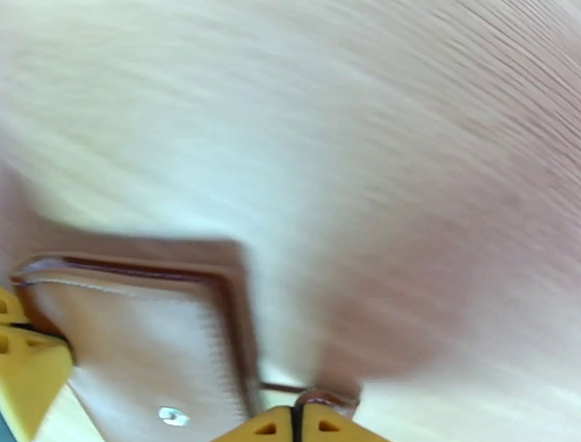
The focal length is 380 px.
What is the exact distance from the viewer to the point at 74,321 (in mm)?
96

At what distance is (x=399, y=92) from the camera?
62 mm

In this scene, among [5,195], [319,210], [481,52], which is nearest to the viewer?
[481,52]

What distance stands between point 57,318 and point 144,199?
5.4 centimetres

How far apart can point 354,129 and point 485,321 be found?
0.054 meters

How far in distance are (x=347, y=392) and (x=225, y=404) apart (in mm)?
36

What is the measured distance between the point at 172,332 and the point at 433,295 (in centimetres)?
6.4

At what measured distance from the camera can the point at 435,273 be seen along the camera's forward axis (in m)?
0.075

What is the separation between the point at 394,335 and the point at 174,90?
7.4 cm

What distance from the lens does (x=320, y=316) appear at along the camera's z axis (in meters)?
0.086

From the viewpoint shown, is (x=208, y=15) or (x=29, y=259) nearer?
(x=208, y=15)

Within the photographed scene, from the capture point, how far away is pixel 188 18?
0.207 feet

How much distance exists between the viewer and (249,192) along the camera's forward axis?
77 mm

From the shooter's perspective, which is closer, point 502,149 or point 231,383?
point 502,149

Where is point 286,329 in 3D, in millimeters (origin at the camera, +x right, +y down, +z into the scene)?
(-1, 27, 90)

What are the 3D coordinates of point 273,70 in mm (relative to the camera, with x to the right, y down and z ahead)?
(-3, -28, 65)

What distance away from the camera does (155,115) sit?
0.074 m

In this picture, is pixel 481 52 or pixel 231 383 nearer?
pixel 481 52

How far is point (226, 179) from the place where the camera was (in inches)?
3.02

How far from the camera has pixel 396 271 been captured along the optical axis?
0.253 feet

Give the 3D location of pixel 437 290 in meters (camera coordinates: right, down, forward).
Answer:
(0.032, 0.015, 0.077)

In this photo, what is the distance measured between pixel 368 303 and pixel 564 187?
0.051 m

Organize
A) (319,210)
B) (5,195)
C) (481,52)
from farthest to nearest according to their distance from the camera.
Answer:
1. (5,195)
2. (319,210)
3. (481,52)
